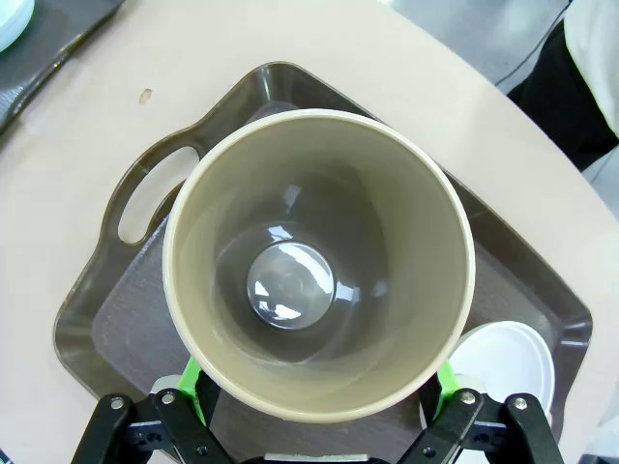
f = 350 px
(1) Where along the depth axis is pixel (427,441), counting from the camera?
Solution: 73 mm or so.
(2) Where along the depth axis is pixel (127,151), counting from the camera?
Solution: 253 mm or so.
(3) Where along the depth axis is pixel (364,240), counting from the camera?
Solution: 151 mm or so.
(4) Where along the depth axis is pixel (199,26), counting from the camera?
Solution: 282 mm or so.
